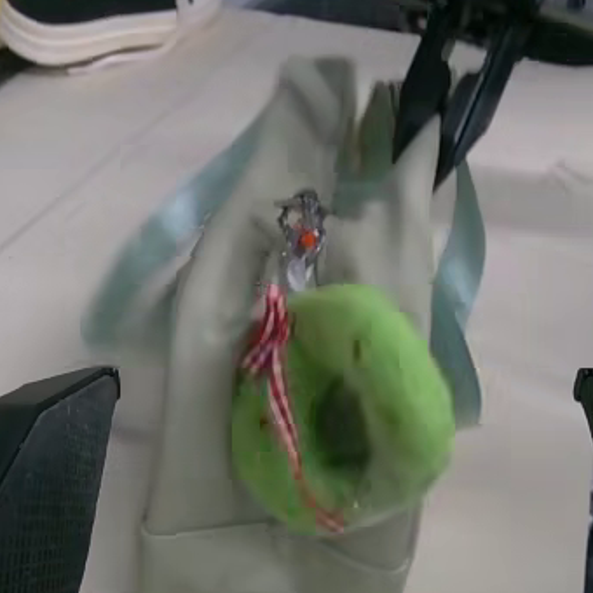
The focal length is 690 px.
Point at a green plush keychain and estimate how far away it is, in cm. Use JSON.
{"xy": [316, 454], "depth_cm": 19.2}
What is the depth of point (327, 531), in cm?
20.2
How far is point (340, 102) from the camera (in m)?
0.258
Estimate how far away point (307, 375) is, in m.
0.190
